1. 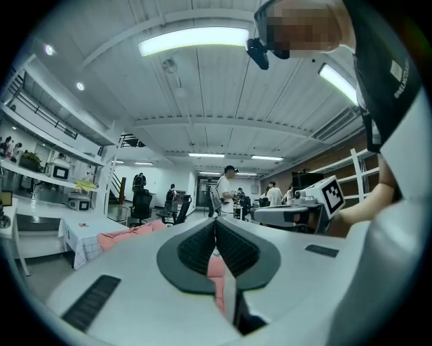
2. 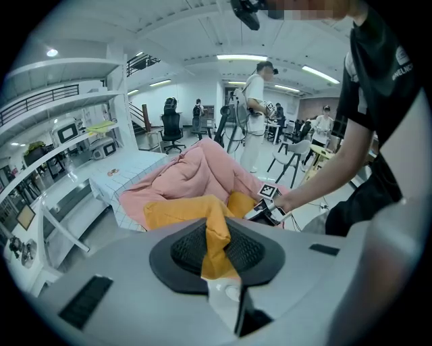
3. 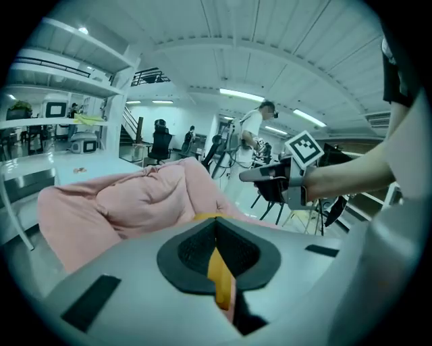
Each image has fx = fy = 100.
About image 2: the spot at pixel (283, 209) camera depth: 0.3 metres
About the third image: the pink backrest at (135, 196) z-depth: 0.2 metres
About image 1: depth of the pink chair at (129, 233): 0.5 metres
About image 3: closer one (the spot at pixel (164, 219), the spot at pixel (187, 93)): The spot at pixel (164, 219)
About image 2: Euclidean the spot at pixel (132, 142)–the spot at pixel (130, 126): 0.3 metres
